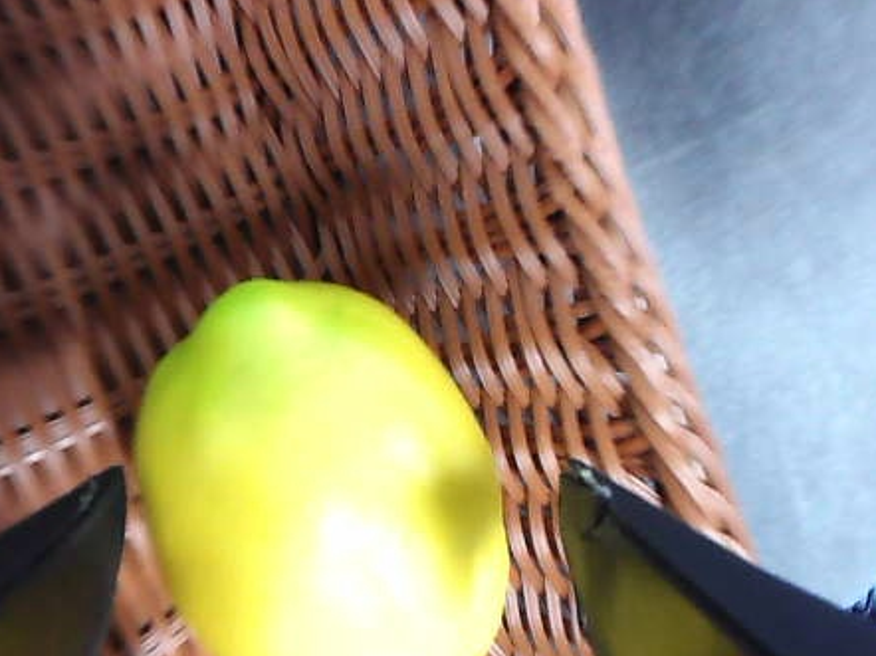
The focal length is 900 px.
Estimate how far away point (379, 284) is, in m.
0.18
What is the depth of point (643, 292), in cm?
15.3
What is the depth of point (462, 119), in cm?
15.5
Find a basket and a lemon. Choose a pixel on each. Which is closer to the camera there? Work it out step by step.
Basket: pixel (94, 133), depth: about 16.4 cm
Lemon: pixel (320, 502), depth: about 12.2 cm
Depths: 12.2 < 16.4
Closer to the camera: lemon
